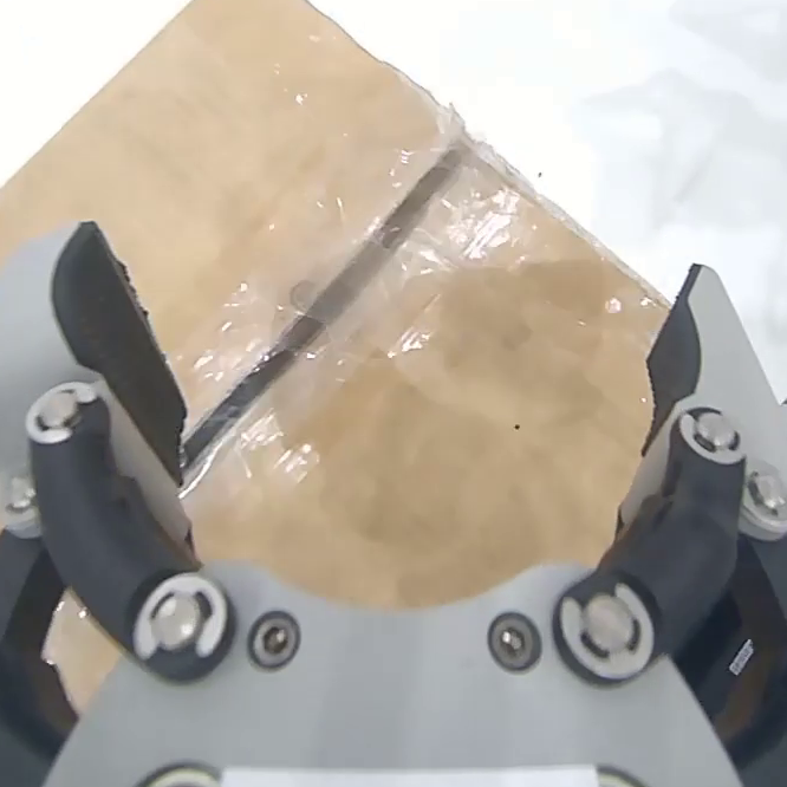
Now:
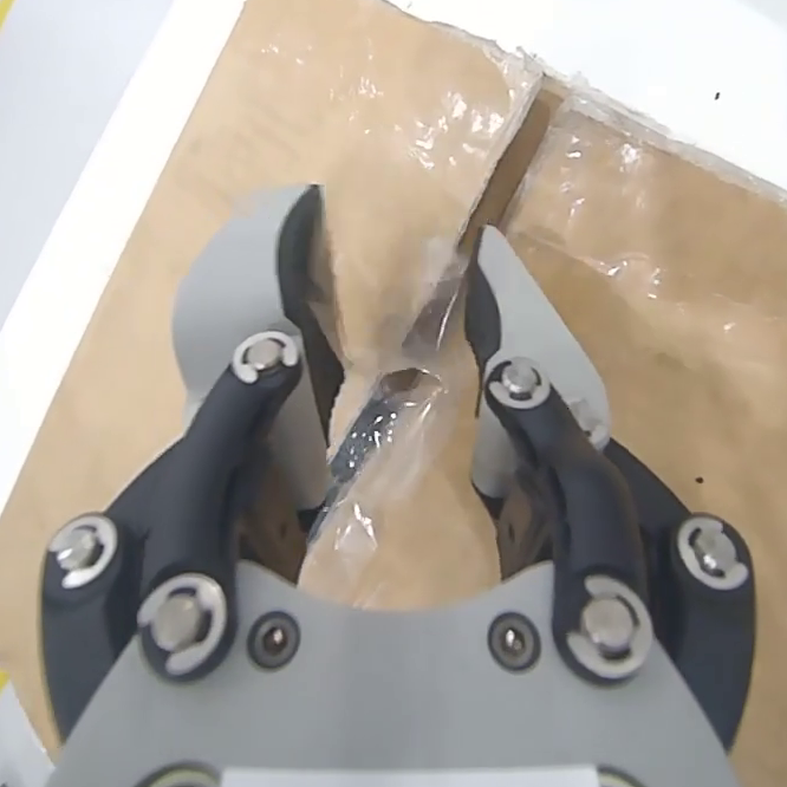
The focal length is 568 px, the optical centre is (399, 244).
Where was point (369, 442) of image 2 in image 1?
[258, 394]
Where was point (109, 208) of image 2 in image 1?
out of view
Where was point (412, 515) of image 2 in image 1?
[288, 460]
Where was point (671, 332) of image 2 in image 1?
[519, 331]
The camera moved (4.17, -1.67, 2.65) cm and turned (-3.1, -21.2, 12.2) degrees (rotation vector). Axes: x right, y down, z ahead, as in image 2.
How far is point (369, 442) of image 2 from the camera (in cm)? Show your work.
In image 1: (258, 394)
Lens distortion: small
Corrected for the turn = (258, 394) rotated by (3.1, 21.2, -12.2) degrees = (501, 363)
Parallax in x = 501 - 369 = 132 px
Pixels from centre = 501 - 399 = 102 px
Depth = (focal length * move right - pixels from centre * move ahead) / parallax = (568 * 4.17 - 102 * 2.65) / 132 = (2368.56 - 270.3) / 132 = 2098.26 / 132 = 15.9 cm
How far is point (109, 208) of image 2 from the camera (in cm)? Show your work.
In image 1: out of view, so can't triangulate
Depth by eye: about 48.1 cm
